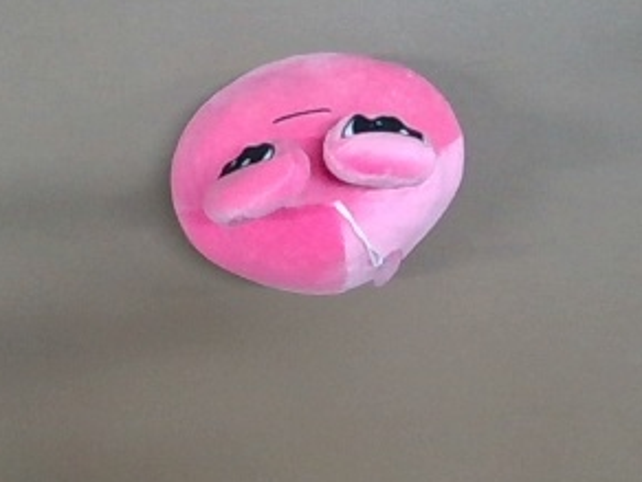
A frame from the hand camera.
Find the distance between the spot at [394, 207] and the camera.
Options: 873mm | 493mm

493mm

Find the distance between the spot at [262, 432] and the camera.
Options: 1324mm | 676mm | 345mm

676mm

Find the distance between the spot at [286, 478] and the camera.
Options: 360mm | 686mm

686mm

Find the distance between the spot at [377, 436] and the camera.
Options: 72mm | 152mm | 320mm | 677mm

677mm

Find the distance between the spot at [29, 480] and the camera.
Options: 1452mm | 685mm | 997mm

685mm

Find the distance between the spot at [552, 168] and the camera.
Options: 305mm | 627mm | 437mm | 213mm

627mm

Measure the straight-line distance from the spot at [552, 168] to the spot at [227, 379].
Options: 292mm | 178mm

292mm

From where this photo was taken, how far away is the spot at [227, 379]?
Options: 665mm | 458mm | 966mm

665mm

